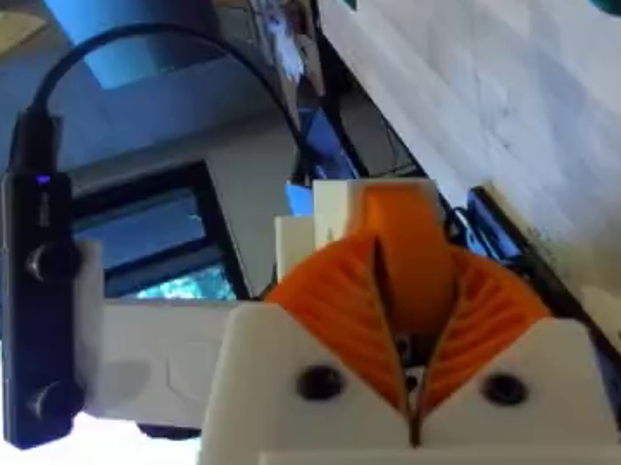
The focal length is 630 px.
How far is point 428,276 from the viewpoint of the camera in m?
0.172

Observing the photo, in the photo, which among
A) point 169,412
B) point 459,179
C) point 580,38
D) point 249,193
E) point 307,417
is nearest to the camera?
point 307,417

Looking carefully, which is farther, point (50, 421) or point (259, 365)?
point (50, 421)

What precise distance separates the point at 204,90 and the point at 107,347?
2.241m

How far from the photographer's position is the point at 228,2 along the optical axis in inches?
83.18

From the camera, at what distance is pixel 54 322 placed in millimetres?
331

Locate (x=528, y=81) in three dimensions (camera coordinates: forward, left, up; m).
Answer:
(0.357, -0.129, 0.089)

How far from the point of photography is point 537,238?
0.417m

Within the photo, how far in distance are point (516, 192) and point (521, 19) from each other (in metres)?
0.126

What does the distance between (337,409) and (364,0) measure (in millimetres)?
560

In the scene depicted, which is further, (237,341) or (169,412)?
(169,412)

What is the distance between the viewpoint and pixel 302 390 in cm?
13.7

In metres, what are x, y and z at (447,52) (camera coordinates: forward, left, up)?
(0.462, -0.103, 0.136)

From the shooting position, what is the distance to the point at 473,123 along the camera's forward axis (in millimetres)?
458

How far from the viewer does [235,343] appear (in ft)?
0.490

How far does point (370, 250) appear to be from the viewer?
0.578 ft

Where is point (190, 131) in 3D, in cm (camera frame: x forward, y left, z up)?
(261.7, 47.2, 40.7)

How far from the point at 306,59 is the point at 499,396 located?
147.8 cm

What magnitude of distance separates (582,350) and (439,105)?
0.404 m

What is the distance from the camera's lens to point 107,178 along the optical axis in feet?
8.411

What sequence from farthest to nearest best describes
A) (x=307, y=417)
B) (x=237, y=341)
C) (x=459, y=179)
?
1. (x=459, y=179)
2. (x=237, y=341)
3. (x=307, y=417)

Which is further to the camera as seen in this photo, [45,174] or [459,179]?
[459,179]

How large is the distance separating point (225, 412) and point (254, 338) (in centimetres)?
2.3
